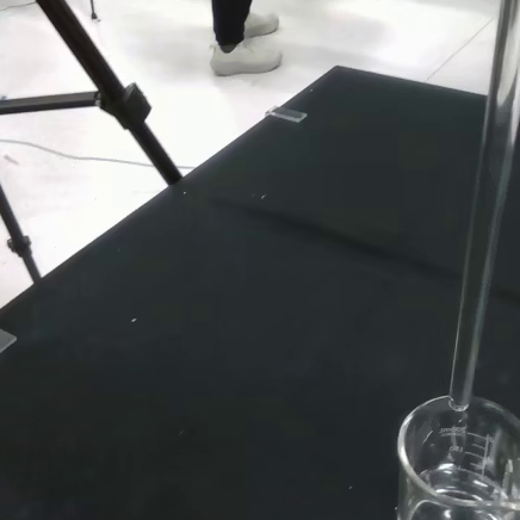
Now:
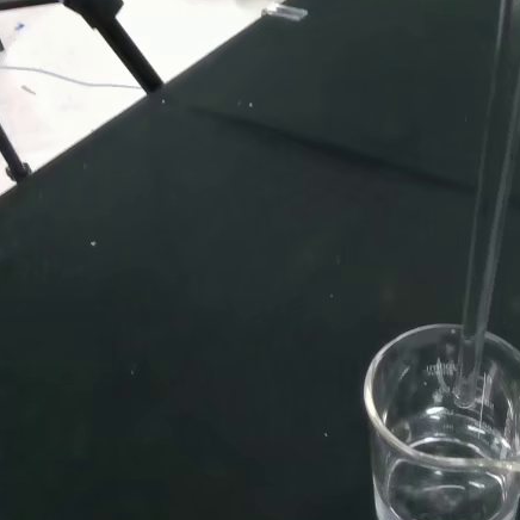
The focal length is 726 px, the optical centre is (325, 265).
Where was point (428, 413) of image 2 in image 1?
[441, 468]
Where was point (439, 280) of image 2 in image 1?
[436, 356]
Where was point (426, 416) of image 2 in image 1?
[439, 471]
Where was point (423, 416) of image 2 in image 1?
[438, 471]
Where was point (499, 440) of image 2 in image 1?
[498, 490]
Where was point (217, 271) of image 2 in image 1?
[245, 346]
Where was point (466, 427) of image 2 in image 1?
[471, 481]
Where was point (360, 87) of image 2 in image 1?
[358, 184]
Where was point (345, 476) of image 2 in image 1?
out of view
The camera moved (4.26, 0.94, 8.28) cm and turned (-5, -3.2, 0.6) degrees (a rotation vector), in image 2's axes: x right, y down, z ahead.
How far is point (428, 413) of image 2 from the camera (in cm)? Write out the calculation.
Same point in image 1: (441, 468)
Lens distortion: small
Without the rotation = (441, 468) rotated by (5, 3.2, -0.6) degrees = (482, 401)
Parallax in x = 482 - 428 = 54 px
Pixels from centre = 482 - 325 = 157 px
Depth = (focal length * move right - pixels from centre * move ahead) / parallax = (726 * 4.26 - 157 * 8.28) / 54 = (3092.76 - 1299.96) / 54 = 1792.8 / 54 = 33.2 cm
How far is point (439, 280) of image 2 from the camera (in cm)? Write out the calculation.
Same point in image 1: (436, 356)
Lens distortion: small
Without the rotation = (436, 356) rotated by (5, 3.2, -0.6) degrees = (478, 291)
Parallax in x = 478 - 439 = 39 px
Pixels from centre = 478 - 325 = 153 px
Depth = (focal length * move right - pixels from centre * move ahead) / parallax = (726 * 4.26 - 153 * 8.28) / 39 = (3092.76 - 1266.84) / 39 = 1825.92 / 39 = 46.8 cm
